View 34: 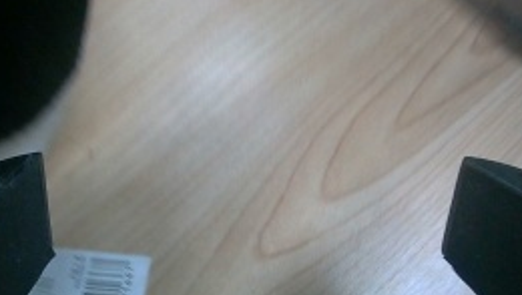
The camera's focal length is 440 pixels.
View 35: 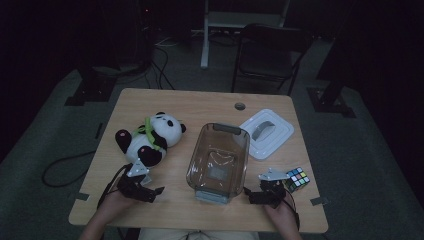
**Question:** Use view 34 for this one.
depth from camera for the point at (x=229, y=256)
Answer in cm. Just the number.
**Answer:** 12.8

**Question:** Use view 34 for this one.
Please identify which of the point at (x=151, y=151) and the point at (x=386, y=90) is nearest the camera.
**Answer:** point at (x=151, y=151)

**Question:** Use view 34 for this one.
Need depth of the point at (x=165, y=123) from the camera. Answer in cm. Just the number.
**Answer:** 14.5

